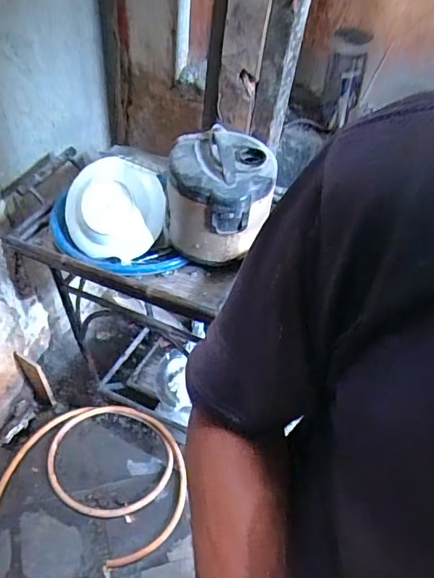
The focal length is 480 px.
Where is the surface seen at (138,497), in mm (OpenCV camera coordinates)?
(-224, 594, 1319)

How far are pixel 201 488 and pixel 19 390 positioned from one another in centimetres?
132.1

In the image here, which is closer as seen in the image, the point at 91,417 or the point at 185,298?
the point at 185,298

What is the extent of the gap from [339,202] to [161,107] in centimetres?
131.1

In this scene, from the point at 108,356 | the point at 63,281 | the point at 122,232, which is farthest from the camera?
the point at 108,356

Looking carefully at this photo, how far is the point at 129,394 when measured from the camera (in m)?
1.469

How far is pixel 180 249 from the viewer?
1007 mm

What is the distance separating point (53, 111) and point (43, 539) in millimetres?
1144

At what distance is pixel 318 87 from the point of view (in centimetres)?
132.7

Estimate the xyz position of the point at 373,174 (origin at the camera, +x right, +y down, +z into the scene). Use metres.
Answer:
(0.063, -0.046, 0.203)

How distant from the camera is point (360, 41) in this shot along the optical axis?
1158 millimetres

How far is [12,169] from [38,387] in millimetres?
731

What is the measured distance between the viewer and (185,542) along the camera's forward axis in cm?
125.6

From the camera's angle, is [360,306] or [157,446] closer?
[360,306]

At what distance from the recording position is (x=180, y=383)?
4.518ft

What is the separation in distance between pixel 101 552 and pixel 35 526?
19.7cm

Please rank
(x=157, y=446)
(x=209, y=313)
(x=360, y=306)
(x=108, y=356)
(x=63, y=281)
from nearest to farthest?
(x=360, y=306), (x=209, y=313), (x=63, y=281), (x=157, y=446), (x=108, y=356)

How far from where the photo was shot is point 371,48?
117.4 cm

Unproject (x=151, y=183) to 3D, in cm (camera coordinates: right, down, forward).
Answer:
(-14.3, -22.7, 105.1)

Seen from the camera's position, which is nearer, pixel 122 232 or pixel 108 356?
pixel 122 232

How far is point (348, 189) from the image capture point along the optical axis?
8.13 inches

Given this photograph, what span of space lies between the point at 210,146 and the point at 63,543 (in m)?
1.071

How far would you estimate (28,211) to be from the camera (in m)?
1.247
